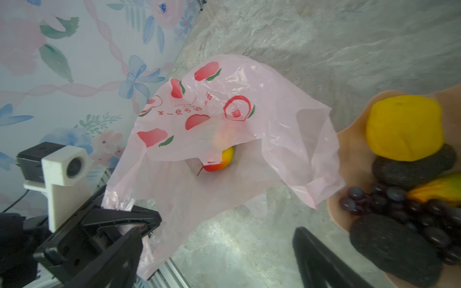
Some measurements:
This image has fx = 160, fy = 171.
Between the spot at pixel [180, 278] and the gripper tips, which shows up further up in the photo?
the gripper tips
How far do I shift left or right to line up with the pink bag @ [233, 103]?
right 2.2 cm
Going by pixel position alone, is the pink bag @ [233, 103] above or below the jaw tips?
above
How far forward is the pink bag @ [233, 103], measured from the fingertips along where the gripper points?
about 26.1 cm
